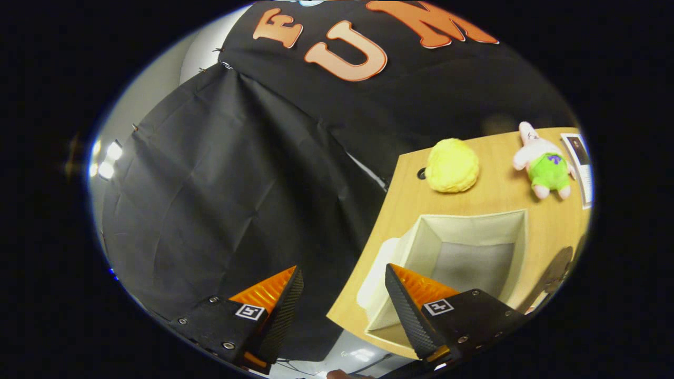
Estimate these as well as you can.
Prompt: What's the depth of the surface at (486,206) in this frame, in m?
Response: 0.325

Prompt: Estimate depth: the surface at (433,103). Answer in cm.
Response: 49.4

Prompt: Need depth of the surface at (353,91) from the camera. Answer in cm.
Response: 61.5

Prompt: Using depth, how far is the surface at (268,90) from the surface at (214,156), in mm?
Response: 496

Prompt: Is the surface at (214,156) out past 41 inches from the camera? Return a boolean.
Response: false

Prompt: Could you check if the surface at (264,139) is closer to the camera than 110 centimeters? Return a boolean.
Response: true

